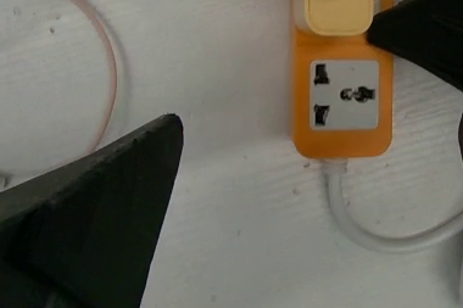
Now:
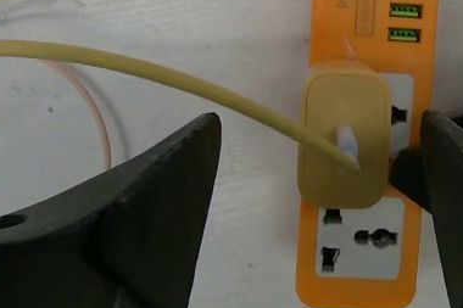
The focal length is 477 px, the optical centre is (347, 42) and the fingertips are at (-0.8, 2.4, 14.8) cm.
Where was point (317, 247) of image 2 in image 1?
[310, 104]
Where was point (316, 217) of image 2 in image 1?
[308, 76]
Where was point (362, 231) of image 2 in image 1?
[346, 90]
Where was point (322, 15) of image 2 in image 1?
out of view
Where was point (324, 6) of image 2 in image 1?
out of view
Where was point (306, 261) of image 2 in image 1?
[301, 117]
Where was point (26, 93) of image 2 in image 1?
[27, 17]
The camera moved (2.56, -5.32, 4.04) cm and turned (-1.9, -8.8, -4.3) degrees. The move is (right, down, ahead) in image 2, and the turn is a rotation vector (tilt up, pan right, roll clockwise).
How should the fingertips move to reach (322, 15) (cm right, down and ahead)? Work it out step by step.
Match in image 1: out of view, so can't triangulate
Estimated depth ≈ 18.2 cm
Right of the camera = (x - centre x) * depth / focal length = (322 - 347) * 18.2 / 477 = -1.0 cm
Down from the camera = (y - centre y) * depth / focal length = (15 - 42) * 18.2 / 477 = -1.0 cm
From the fingertips = (right, down, depth) - fingertips = (-1.0, -1.0, 18.2) - (-0.8, 2.4, 14.8) = (-0.2, -3.4, 3.4) cm
Between the fingers? no
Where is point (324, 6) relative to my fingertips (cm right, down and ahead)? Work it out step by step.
Match in image 1: out of view, so can't triangulate
Estimated depth ≈ 18.2 cm
Right of the camera = (x - centre x) * depth / focal length = (324 - 347) * 18.2 / 477 = -0.9 cm
Down from the camera = (y - centre y) * depth / focal length = (6 - 42) * 18.2 / 477 = -1.4 cm
From the fingertips = (right, down, depth) - fingertips = (-0.9, -1.4, 18.2) - (-0.8, 2.4, 14.8) = (-0.1, -3.8, 3.4) cm
Between the fingers? no
